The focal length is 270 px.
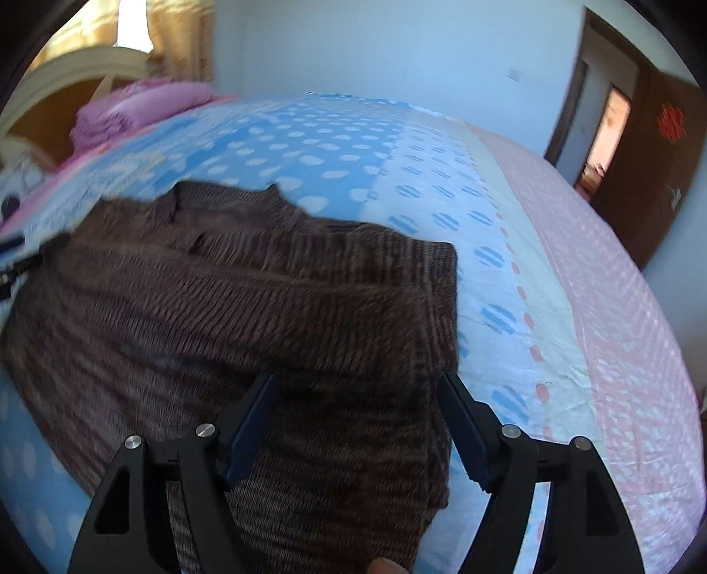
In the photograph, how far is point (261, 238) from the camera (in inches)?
7.61

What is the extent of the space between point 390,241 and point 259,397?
0.478 feet

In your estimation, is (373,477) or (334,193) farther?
(334,193)

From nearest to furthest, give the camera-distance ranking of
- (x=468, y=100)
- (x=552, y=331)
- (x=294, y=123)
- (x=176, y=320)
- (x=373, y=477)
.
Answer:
(x=373, y=477) → (x=176, y=320) → (x=552, y=331) → (x=294, y=123) → (x=468, y=100)

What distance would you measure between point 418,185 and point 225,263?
24.7cm

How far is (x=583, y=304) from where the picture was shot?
21.7 centimetres

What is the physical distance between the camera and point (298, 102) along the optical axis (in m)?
0.696

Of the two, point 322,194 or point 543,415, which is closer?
point 543,415

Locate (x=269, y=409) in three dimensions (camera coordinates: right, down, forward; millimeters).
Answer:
(-33, 41, 95)

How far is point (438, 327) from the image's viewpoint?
6.52 inches

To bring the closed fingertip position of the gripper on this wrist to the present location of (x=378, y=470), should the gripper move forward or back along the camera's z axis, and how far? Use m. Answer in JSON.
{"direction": "back", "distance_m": 0.022}

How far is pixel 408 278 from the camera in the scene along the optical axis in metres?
0.182

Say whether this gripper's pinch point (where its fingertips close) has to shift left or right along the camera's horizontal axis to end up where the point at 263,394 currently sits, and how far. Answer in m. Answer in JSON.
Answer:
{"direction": "left", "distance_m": 0.035}

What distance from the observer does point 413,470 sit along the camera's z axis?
10.6 centimetres

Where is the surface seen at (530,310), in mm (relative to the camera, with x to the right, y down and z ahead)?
(149, 6, 198)

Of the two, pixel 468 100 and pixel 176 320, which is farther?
pixel 468 100

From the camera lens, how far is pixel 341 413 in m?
0.125

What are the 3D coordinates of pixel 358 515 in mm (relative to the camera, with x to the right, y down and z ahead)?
(1, 92, 92)

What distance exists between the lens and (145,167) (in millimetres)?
313

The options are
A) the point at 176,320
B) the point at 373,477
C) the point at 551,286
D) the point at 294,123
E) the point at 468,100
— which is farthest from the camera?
the point at 468,100

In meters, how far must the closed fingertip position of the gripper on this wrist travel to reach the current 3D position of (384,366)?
0.015

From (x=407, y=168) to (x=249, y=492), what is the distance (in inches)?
15.46

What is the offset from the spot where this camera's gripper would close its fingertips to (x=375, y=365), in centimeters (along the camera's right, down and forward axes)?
(0.8, -0.5, 0.7)

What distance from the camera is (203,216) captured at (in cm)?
22.5

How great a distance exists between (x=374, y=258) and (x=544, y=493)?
19.5cm

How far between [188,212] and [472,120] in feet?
6.729

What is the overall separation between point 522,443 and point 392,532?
0.239 feet
